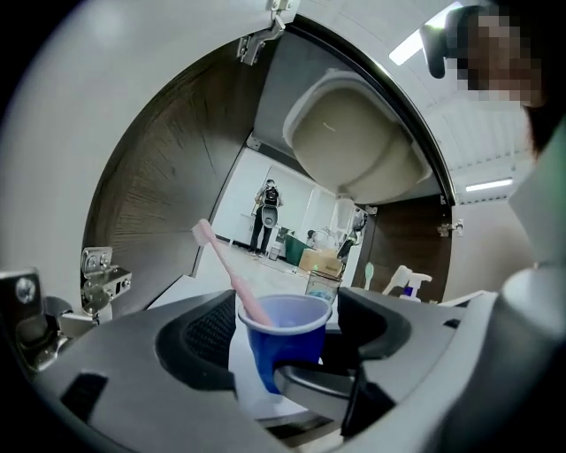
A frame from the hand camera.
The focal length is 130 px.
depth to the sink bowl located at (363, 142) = 0.267 meters
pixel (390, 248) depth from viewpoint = 0.541 meters
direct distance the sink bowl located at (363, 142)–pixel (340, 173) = 0.108 meters
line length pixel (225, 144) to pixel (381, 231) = 0.760 meters
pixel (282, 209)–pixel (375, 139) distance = 3.793 meters
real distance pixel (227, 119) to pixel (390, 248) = 0.759 meters
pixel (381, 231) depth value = 0.616 meters
